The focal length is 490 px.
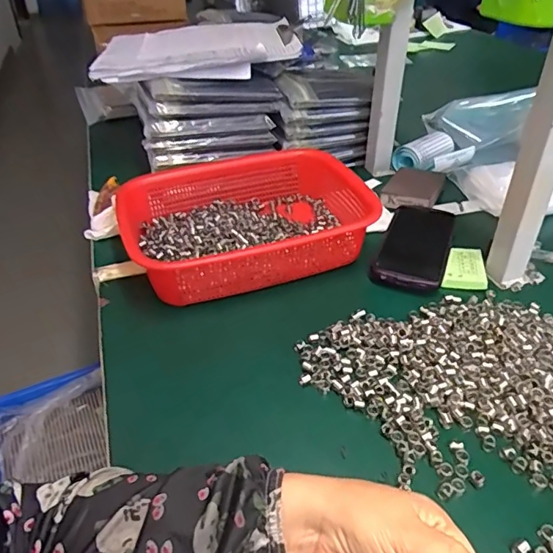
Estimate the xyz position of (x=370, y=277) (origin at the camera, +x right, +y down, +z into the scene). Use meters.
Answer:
(0.110, 0.000, 0.583)

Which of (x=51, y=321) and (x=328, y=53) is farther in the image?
(x=51, y=321)

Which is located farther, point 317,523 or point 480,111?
point 480,111

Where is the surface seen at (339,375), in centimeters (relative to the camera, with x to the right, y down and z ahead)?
(5.8, 9.0, 46.0)

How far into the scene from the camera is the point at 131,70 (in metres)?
0.692

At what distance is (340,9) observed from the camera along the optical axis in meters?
0.586

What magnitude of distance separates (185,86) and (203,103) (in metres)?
0.033

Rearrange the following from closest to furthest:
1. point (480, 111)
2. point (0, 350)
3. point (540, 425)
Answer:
point (540, 425)
point (480, 111)
point (0, 350)

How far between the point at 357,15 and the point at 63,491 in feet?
1.907

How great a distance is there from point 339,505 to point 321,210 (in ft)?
1.486

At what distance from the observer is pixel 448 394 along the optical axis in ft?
1.434

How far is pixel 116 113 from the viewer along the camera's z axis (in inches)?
41.59

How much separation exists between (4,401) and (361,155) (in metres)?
0.978

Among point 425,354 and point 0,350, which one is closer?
point 425,354

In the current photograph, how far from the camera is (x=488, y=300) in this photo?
54.2 cm

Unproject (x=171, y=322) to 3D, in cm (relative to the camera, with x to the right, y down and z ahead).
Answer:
(-11.5, 4.9, 54.1)

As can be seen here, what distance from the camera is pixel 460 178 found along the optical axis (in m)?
0.747

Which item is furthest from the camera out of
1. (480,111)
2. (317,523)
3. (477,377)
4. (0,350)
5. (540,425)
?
(0,350)

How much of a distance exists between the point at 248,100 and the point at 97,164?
0.530m

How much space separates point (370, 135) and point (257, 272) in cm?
37.5

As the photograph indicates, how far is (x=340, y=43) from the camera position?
1.713 meters

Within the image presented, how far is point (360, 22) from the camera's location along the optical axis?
60.4 cm

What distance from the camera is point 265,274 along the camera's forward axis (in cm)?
54.5
